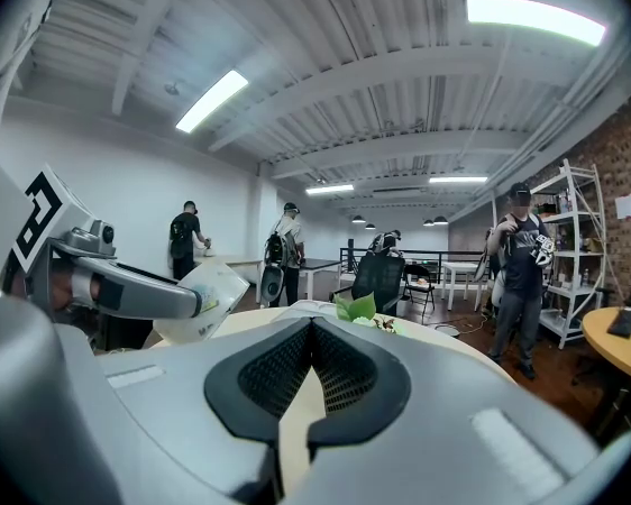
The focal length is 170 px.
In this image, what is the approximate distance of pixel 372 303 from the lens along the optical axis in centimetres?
33.8

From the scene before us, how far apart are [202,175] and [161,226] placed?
1111mm

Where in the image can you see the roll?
(207, 299)

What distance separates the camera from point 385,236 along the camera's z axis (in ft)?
11.33

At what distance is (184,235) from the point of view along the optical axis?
2.12 m

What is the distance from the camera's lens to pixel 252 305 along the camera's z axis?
2.95 meters

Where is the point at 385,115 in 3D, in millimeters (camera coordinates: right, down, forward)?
(1003, -1910, 1832)

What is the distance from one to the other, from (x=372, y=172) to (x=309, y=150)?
68.57 inches

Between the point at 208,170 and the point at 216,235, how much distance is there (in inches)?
47.51

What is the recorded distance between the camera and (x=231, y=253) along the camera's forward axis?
10.586 ft

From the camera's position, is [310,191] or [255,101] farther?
[310,191]

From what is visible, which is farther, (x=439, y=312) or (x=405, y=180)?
(x=405, y=180)

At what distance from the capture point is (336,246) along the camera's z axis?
5.34 metres

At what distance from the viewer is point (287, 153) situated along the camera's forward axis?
10.191 ft

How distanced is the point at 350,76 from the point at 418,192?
3745 millimetres

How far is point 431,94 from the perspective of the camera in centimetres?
128.9

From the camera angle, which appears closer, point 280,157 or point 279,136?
point 279,136

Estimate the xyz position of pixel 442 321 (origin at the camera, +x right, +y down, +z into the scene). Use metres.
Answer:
(1.829, 1.041, 2.067)
